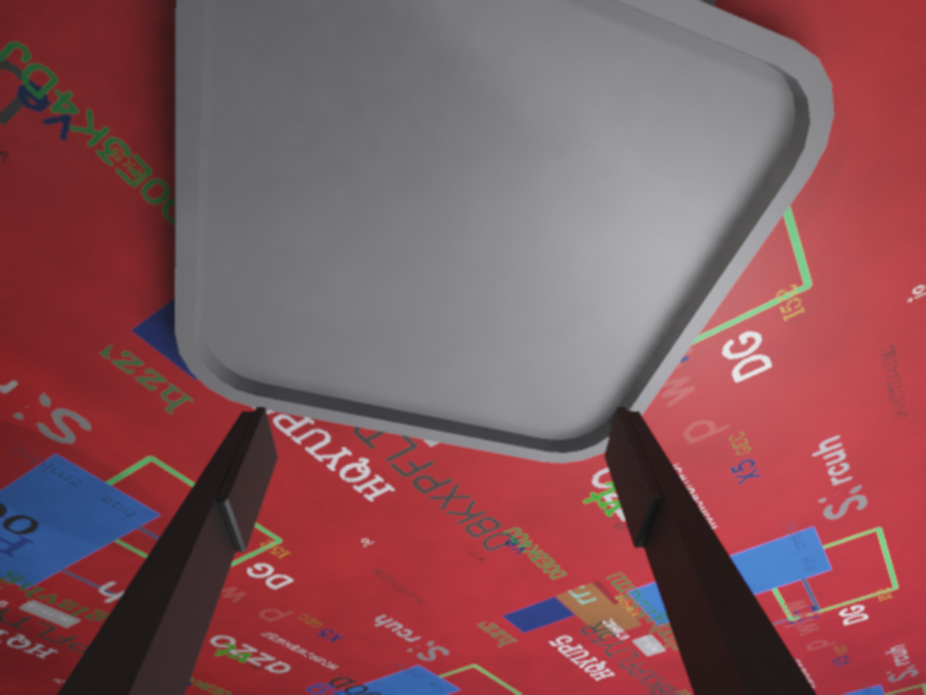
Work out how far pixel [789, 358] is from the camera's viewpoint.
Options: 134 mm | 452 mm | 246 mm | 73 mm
246 mm
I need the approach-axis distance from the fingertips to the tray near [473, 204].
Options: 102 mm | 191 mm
102 mm
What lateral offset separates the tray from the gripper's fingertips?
right 11 mm
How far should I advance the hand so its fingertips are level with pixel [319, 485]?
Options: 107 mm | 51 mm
107 mm
